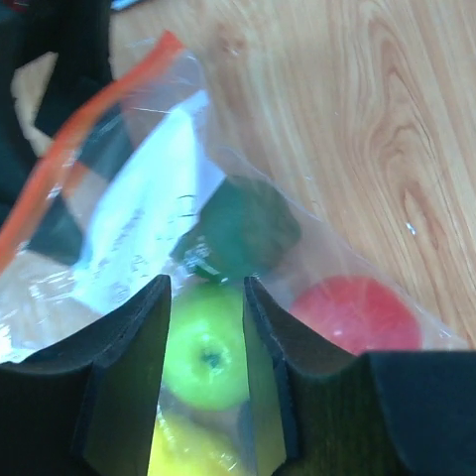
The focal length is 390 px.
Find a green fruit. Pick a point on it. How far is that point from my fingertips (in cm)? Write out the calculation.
Where the fingertips would meet: pixel (205, 286), depth ≈ 14.9 cm
Green fruit: pixel (206, 359), depth ≈ 21.5 cm
Forward = object depth - fingertip depth = 21.5 - 14.9 = 6.6 cm
Right of the fingertips ≈ -0.2 cm
Down from the fingertips ≈ 5.0 cm
Distance = √(forward² + right² + down²) = √(6.6² + (-0.2)² + 5.0²) = 8.3 cm
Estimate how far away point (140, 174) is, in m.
0.196
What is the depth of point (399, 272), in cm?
27.3
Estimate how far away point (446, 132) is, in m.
0.268
